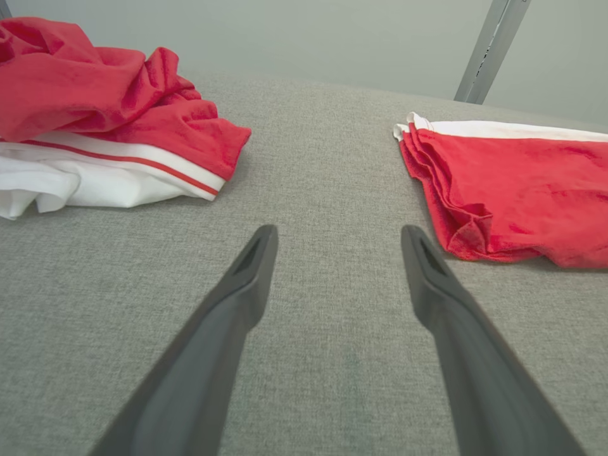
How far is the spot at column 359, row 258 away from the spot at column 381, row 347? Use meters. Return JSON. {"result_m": 0.052}
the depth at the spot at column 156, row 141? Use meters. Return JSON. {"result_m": 0.196}
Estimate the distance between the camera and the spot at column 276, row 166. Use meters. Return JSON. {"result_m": 0.239}
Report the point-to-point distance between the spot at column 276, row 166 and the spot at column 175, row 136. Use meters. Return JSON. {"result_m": 0.073}
